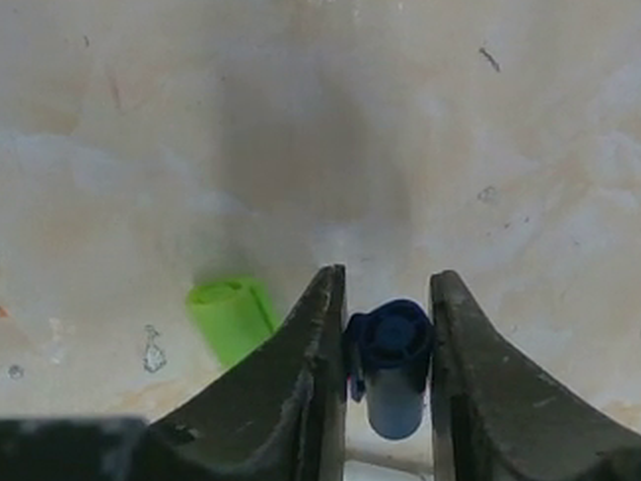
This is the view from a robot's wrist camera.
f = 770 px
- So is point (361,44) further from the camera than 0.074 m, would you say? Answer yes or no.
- Yes
